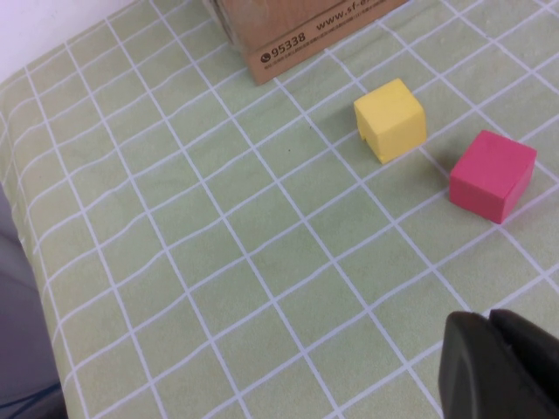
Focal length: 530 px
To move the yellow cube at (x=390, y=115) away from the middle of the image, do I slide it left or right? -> right
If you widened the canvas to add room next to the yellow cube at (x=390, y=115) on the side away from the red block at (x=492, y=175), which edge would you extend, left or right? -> left
